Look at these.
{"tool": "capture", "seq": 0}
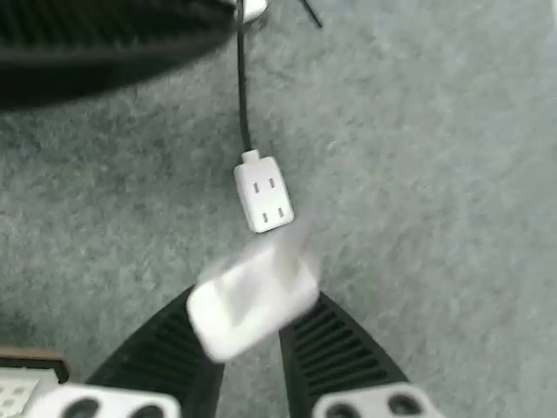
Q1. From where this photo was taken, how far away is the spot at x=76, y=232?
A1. 25.9 cm

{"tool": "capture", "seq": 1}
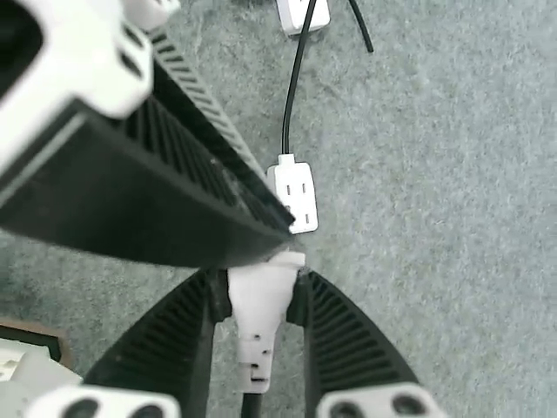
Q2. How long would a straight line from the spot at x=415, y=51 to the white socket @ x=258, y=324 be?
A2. 32.3 cm

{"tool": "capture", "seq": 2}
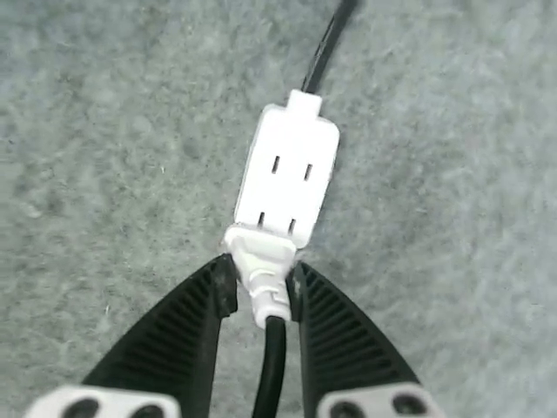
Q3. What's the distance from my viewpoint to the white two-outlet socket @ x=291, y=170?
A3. 15.6 cm

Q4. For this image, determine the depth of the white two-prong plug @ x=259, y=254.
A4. 13.6 cm

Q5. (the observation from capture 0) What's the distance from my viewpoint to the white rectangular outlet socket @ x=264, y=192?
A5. 28.6 cm

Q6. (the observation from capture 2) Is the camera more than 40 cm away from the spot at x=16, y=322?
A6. no

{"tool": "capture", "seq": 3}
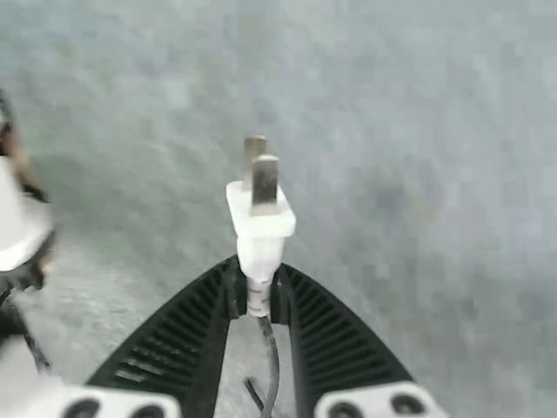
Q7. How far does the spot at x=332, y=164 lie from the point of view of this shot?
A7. 16.2 cm

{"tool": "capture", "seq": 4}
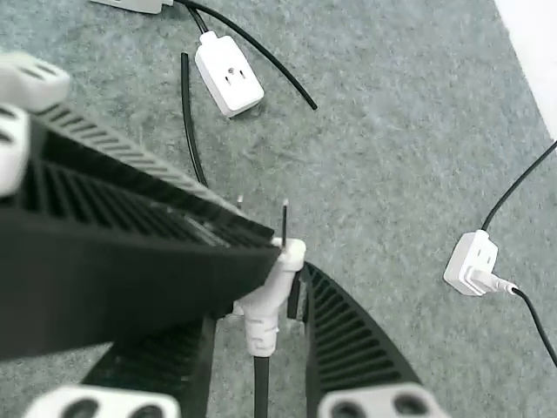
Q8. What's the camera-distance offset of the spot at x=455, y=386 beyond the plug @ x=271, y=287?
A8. 19.2 cm

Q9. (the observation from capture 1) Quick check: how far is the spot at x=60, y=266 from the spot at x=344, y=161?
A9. 22.5 cm

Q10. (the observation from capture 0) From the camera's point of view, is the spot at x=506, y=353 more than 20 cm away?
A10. yes

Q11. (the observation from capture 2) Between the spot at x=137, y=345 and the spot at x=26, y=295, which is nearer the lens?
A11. the spot at x=137, y=345

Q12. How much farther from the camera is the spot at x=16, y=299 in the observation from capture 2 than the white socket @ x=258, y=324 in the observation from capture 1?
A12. 5.3 cm

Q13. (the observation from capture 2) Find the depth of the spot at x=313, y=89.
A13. 15.7 cm

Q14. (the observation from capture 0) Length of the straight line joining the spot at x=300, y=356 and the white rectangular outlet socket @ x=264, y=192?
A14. 19.6 cm

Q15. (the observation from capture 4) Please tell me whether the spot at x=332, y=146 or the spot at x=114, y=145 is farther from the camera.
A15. the spot at x=332, y=146

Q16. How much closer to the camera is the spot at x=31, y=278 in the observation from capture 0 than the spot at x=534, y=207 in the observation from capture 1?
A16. 18.2 cm

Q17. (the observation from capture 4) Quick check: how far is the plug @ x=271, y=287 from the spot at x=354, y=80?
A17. 27.6 cm

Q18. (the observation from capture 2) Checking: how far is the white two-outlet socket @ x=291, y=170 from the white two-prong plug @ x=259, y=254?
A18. 3.9 cm

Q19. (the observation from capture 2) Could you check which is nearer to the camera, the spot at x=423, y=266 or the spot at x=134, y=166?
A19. the spot at x=134, y=166

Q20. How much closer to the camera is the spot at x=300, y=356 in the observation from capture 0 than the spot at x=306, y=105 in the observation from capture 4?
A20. 23.6 cm

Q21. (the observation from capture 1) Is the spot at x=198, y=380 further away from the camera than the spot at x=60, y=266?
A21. no

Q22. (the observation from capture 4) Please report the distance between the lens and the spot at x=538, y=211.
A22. 39.1 cm

